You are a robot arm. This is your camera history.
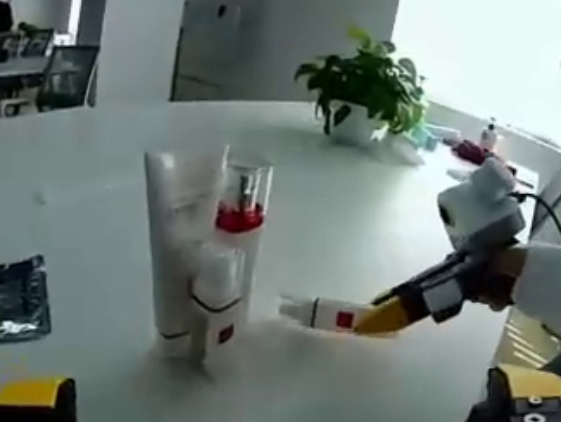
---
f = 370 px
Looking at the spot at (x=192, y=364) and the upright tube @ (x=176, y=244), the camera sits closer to the upright tube @ (x=176, y=244).
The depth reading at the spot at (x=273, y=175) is 72.3 cm.
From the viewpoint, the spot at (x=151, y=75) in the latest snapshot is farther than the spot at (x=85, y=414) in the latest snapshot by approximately 251.4 cm.
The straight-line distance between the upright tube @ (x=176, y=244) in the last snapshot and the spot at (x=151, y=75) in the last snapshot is 291.7 cm.
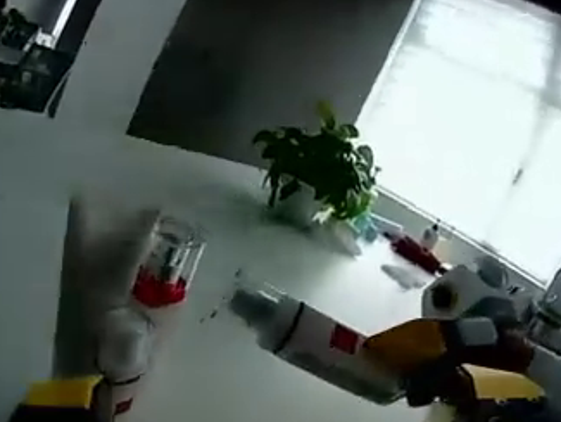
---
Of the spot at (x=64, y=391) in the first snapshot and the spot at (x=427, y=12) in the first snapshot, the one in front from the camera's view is the spot at (x=64, y=391) in the first snapshot.
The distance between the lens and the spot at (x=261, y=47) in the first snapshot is 304.4 cm.
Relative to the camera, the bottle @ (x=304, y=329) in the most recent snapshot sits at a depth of 18.8 cm.
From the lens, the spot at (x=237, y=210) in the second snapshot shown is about 95.9 cm away.
